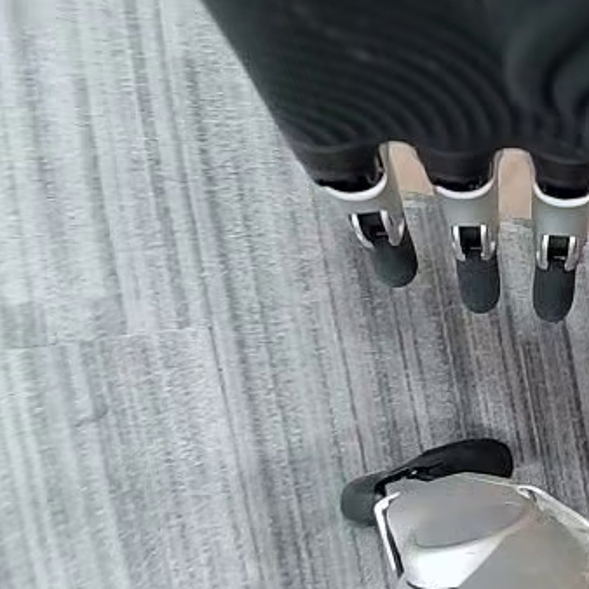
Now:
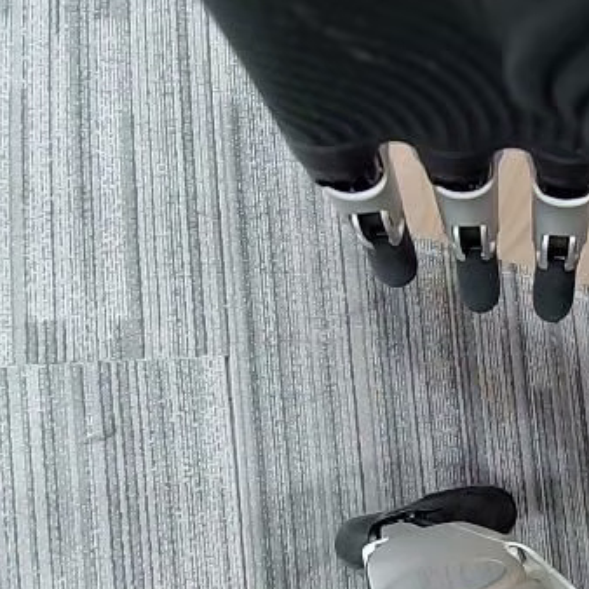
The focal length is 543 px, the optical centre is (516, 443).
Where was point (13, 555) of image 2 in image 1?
[20, 542]
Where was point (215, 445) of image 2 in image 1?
[209, 417]
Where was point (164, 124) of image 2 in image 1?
[119, 85]
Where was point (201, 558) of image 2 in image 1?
[209, 529]
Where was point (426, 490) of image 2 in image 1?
[423, 447]
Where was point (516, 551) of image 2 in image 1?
[527, 493]
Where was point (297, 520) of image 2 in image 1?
[300, 485]
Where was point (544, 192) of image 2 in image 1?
on the gripper
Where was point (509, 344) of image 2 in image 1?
hidden
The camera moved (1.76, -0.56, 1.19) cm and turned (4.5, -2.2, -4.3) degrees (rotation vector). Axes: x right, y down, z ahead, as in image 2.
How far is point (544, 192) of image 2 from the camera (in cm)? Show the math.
Match in image 1: it moves with the camera, so can't triangulate
Depth ≈ 14.5 cm
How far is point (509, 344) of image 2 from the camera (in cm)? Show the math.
Match in image 1: hidden, so can't triangulate
Depth ≈ 59.8 cm
